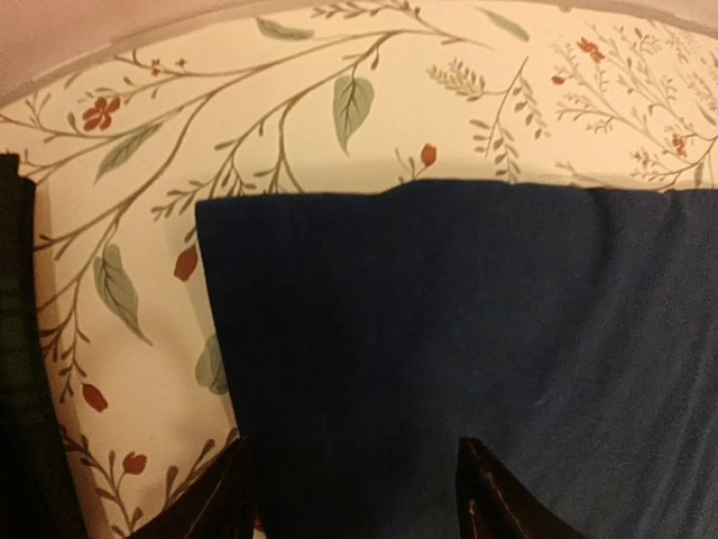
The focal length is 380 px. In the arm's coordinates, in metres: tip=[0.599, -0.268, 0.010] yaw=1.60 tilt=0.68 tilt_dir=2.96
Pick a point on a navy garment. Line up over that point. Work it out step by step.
Navy garment: at (536, 320)
Spot straight below the gripper: (352, 450)
Offset right in the picture ≈ 0.061 m
Offset up in the picture ≈ 0.037 m
Picture right, in the arm's axes = (cos(yaw), sin(yaw)) = (cos(1.60), sin(1.60)) = (-0.029, 1.000)
Picture up, in the arm's axes = (-sin(yaw), cos(yaw)) = (-1.000, -0.029)
Move = offset right × picture right + offset up × picture up = 0.061 × (-0.029, 1.000) + 0.037 × (-1.000, -0.029) = (-0.039, 0.060) m
Target = tip + move = (0.599, -0.268) + (-0.039, 0.060) = (0.560, -0.208) m
Distance to move = √((-0.039)² + 0.060²) = 0.072 m
Lined up before the move (within 0.02 m)? 0.072 ≥ 0.02, so no
